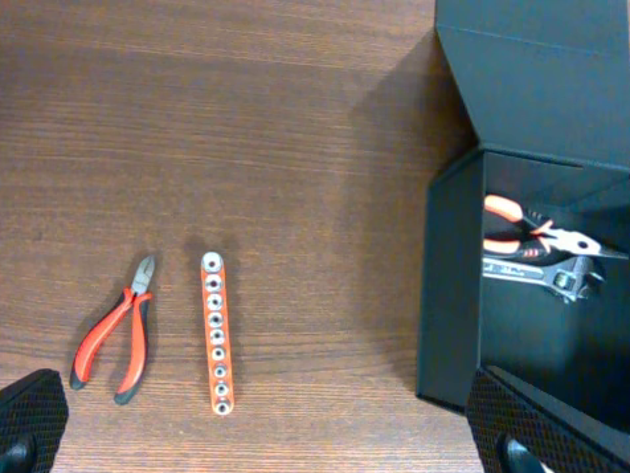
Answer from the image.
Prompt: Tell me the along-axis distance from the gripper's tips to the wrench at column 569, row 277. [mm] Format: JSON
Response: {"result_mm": 241}

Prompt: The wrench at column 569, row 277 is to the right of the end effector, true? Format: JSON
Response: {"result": true}

